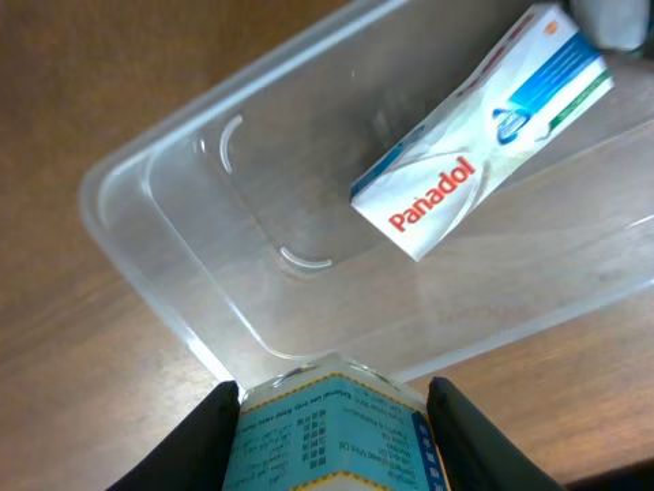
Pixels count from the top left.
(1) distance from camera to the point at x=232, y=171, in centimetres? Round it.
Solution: 25
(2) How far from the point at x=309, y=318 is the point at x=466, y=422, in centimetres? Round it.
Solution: 22
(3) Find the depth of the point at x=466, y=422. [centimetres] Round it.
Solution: 7
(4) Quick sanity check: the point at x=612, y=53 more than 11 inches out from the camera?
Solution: No
